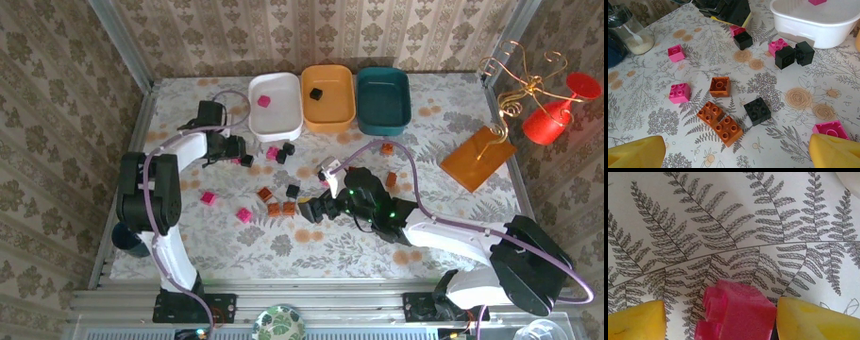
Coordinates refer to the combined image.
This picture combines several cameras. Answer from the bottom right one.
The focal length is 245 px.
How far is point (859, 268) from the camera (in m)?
0.13
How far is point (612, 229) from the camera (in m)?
0.11
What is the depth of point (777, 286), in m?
0.12
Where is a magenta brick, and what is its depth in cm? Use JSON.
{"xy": [733, 328], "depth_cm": 9.0}
